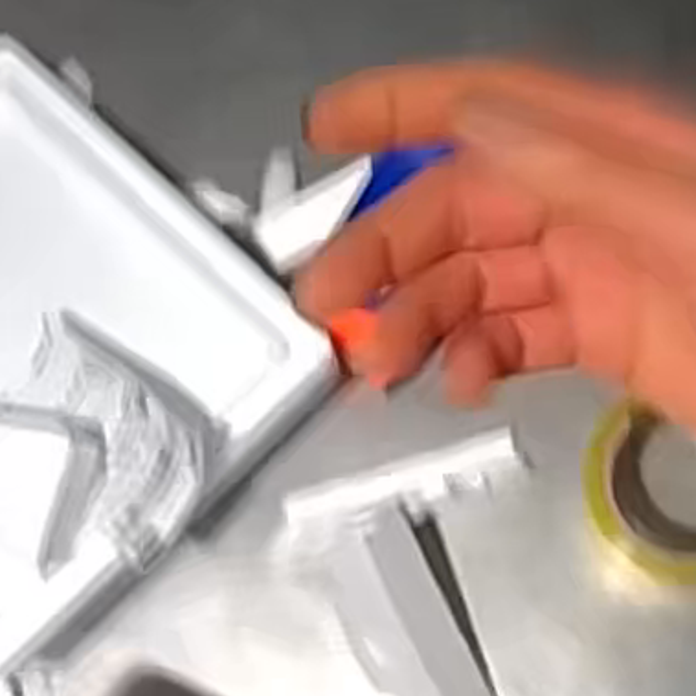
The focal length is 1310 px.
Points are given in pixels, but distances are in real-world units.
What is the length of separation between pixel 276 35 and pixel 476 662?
1.285ft

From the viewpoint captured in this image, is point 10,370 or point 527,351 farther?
point 10,370

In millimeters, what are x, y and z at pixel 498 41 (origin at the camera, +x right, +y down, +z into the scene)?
(92, -187, 782)

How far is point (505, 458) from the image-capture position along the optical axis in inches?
26.98

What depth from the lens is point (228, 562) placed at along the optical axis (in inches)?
27.56

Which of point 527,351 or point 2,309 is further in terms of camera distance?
point 2,309

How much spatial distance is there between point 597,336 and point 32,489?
0.38 meters

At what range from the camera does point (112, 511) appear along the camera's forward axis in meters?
0.65

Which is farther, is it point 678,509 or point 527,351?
point 678,509

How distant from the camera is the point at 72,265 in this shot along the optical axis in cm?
72.2

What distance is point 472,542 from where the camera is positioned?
0.68 meters

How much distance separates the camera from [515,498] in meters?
0.68

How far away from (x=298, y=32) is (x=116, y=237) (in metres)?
0.18

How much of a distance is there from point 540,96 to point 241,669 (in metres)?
0.47

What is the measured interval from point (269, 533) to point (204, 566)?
3.7 centimetres

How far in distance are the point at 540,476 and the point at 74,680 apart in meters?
0.26

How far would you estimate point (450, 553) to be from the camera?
0.68 metres

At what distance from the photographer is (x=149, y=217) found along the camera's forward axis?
72.8 cm

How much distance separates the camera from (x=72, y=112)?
0.75 meters

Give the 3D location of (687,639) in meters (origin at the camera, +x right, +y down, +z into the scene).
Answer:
(0.170, 0.145, 0.649)

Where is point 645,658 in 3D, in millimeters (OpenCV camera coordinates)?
(149, 155, 654)
